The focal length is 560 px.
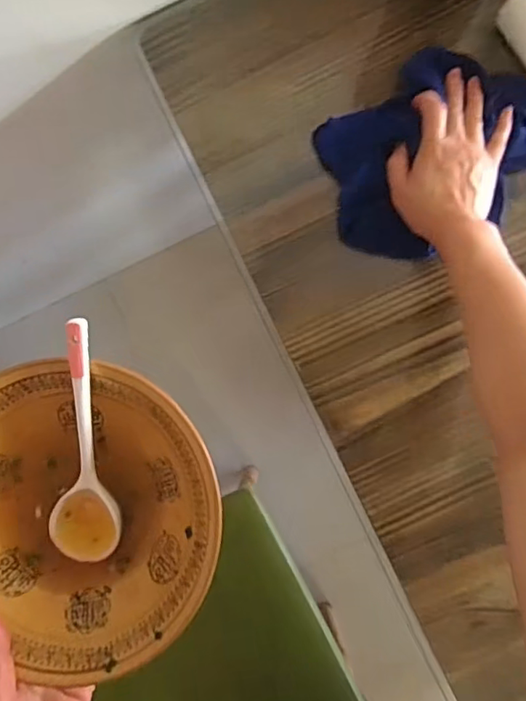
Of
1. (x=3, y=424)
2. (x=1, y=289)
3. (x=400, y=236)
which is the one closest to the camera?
(x=3, y=424)

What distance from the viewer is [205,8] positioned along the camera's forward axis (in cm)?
54.9

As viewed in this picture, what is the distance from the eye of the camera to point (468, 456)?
52.5 centimetres

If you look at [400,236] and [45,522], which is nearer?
[45,522]

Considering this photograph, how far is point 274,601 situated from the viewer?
844 millimetres

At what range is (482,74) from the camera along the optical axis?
51.8 cm

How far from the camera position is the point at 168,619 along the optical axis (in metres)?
0.355

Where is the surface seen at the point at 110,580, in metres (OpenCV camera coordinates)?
(-0.107, 0.161, 0.394)

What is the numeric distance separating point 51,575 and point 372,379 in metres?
0.318

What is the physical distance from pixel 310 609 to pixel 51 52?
0.788 metres

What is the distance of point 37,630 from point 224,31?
0.538 meters

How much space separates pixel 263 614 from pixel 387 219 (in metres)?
0.620

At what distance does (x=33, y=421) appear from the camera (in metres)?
0.393

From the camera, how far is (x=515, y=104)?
0.524m

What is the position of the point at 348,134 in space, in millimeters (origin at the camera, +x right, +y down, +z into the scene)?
(79, -201, 524)

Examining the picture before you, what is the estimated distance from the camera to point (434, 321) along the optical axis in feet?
1.732

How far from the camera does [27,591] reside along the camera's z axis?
0.389 metres

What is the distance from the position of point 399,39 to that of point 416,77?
0.043 m

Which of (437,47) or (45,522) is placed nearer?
(45,522)

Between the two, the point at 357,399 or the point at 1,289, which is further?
the point at 1,289

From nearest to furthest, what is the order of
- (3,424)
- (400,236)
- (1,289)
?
(3,424)
(400,236)
(1,289)

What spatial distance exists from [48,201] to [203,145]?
49.8 centimetres

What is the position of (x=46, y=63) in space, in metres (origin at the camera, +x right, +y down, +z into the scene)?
(-0.218, -0.290, 0.569)
